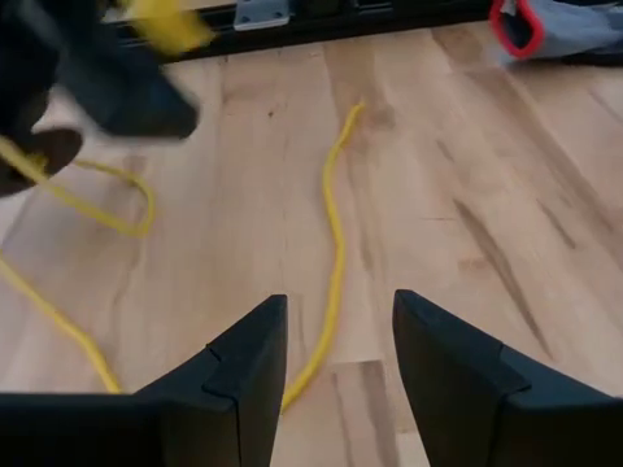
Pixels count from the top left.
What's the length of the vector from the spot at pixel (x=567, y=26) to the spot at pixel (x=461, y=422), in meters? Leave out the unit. 0.343
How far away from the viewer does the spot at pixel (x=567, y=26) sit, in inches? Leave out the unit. 12.2
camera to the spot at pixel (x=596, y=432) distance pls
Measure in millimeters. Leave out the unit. 42
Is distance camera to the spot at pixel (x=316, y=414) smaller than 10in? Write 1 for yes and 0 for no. 1
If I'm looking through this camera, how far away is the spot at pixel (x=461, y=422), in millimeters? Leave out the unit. 70
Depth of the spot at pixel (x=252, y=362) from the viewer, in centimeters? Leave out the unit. 6.6
